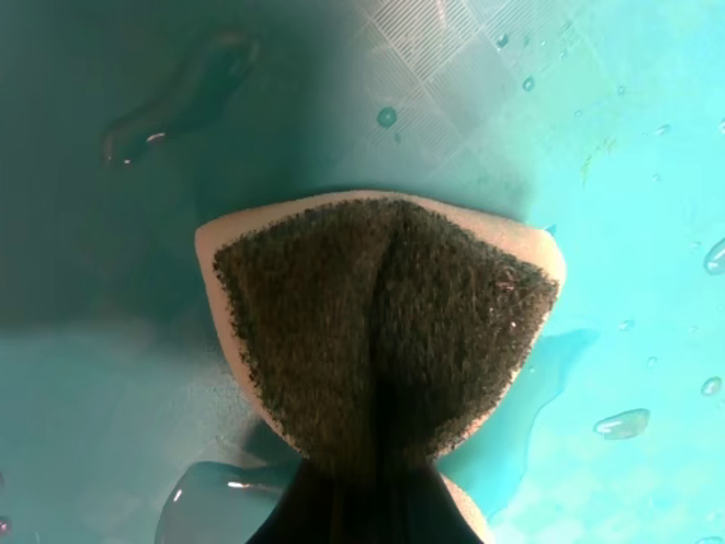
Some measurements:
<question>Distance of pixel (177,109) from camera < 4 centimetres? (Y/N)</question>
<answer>N</answer>
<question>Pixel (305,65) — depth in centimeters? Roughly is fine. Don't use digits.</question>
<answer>seven centimetres</answer>
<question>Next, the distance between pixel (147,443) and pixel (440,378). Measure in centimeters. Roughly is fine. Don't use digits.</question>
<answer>six centimetres</answer>
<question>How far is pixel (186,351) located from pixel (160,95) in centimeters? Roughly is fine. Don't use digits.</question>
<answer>four centimetres</answer>
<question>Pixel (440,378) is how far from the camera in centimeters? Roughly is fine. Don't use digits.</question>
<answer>eight centimetres</answer>
